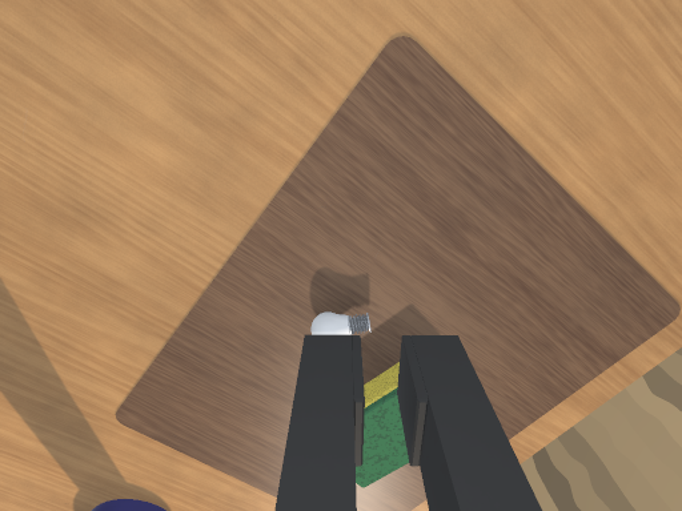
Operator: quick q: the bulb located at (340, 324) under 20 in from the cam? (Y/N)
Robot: Y
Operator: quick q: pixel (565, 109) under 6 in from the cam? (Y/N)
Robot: N
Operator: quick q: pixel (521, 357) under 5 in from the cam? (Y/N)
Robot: N
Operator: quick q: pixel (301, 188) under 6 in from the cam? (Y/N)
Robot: N
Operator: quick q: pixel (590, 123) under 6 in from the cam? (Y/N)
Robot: N
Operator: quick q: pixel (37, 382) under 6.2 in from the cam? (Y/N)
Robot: N
